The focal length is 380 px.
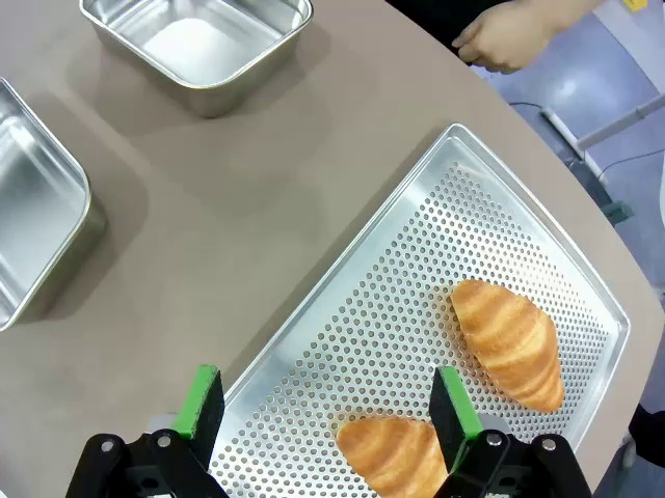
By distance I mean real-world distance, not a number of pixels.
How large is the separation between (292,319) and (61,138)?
24.1 centimetres

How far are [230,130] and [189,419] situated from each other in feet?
0.763

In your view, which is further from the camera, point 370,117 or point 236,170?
point 370,117

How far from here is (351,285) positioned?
0.894 feet

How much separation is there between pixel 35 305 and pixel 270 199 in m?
0.185

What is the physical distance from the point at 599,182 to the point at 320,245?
113.8cm

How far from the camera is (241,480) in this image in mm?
233

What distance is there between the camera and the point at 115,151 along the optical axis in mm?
252

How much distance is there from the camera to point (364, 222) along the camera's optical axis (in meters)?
0.284

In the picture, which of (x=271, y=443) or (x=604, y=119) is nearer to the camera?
(x=271, y=443)

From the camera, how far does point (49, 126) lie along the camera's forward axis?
24.1 cm

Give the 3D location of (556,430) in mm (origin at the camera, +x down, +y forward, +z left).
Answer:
(169, 292, -217)

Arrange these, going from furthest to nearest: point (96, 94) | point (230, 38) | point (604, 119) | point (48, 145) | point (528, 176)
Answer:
1. point (604, 119)
2. point (528, 176)
3. point (230, 38)
4. point (96, 94)
5. point (48, 145)

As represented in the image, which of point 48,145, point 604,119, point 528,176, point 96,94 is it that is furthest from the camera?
point 604,119

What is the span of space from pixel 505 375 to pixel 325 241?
0.553ft

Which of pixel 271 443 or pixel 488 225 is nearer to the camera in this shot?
pixel 271 443

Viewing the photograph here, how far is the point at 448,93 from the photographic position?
0.323 metres

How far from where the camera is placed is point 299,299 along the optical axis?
0.869 feet

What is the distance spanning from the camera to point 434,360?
0.279 m

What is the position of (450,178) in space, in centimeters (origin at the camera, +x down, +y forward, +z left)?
(-6.6, 30.5, -10.0)

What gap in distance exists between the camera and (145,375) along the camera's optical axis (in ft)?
0.765

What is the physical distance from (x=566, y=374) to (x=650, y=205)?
214.5 centimetres

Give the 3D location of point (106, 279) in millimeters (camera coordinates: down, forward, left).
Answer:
(17, 237, 163)
